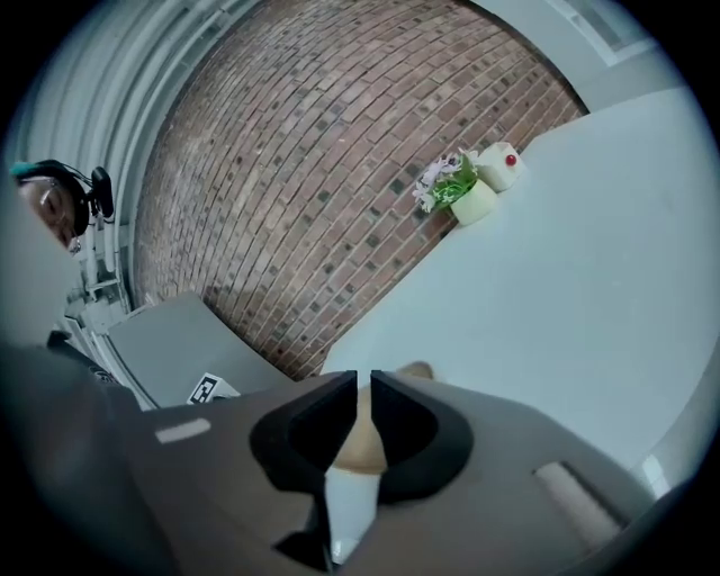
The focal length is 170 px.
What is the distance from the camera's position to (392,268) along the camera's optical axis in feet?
1.86

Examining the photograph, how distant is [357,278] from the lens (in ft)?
1.96

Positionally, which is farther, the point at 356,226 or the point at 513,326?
the point at 356,226

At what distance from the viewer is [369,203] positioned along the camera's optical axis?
0.50 metres

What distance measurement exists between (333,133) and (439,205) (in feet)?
1.34

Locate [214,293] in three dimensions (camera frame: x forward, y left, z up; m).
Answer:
(0.710, 0.742, -0.024)

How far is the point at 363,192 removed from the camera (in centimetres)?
49.4

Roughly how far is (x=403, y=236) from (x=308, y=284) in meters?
0.38

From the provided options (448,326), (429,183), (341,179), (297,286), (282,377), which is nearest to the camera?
(448,326)

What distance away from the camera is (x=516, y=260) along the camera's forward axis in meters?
0.20

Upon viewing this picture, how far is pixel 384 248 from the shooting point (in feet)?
1.80

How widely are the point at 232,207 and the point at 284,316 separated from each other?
50.5cm

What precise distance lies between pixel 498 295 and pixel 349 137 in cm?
58.7

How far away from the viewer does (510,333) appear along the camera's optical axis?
15.6 cm

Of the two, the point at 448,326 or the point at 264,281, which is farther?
the point at 264,281

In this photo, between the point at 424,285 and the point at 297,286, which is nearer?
the point at 424,285

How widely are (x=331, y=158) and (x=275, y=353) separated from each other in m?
0.89

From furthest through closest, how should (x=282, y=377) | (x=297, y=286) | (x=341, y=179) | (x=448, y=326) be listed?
(x=282, y=377), (x=297, y=286), (x=341, y=179), (x=448, y=326)

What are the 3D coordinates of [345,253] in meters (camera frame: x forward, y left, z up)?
(0.570, 0.049, 0.118)

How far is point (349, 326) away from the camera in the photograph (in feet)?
2.20

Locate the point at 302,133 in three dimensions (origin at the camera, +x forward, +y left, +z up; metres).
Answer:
(0.439, 0.196, 0.522)

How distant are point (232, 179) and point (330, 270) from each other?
0.55 m

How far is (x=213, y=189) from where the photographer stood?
1.739 ft
